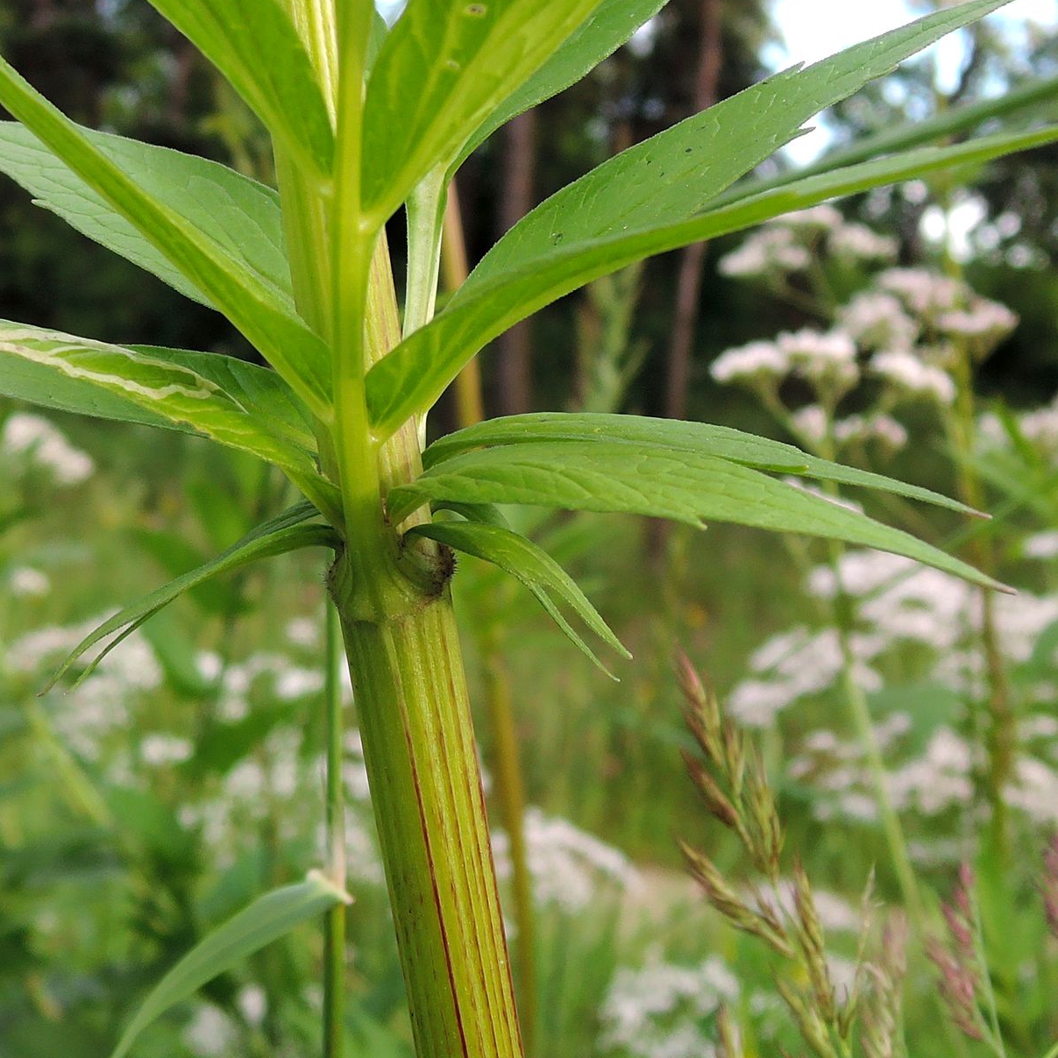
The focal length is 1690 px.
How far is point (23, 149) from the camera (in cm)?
16.9
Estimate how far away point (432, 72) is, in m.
0.150
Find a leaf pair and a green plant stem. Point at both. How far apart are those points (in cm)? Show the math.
Leaf pair: pixel (217, 566), depth ≈ 15.5 cm
Green plant stem: pixel (372, 558), depth ≈ 15.8 cm
Gap across the image ≈ 1.4 cm
Depth gap = 15.8 - 15.5 = 0.3 cm
Straight-line distance = √(gap across the image² + depth gap²) = √(1.4² + 0.3²) = 1.4 cm
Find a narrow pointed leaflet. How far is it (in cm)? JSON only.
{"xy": [658, 491], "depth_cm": 15.1}
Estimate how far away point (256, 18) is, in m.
0.149
